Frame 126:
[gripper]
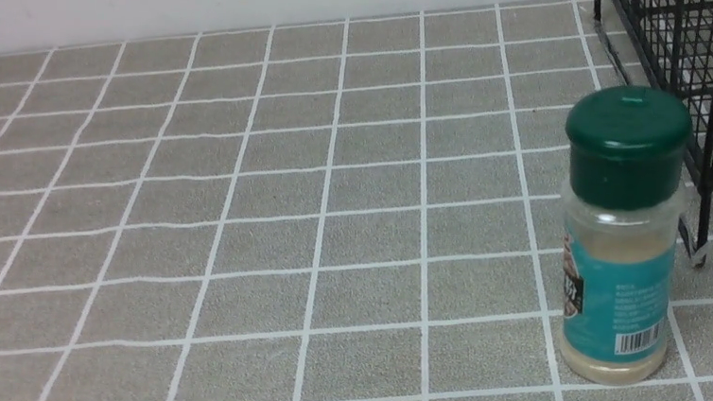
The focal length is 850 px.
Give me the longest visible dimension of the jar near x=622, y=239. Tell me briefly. 0.106 m, roughly.
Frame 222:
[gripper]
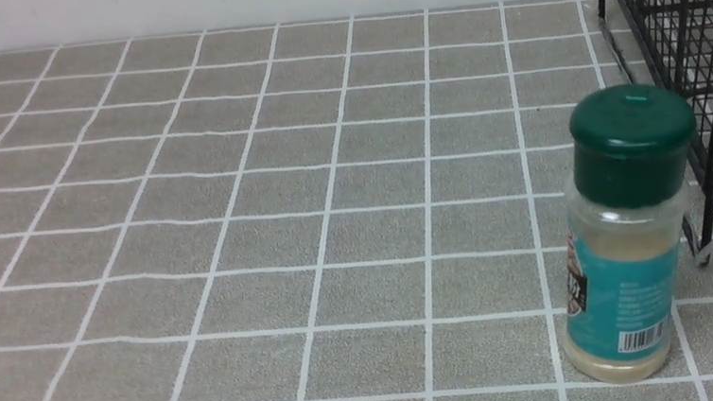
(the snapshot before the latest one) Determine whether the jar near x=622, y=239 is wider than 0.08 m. no
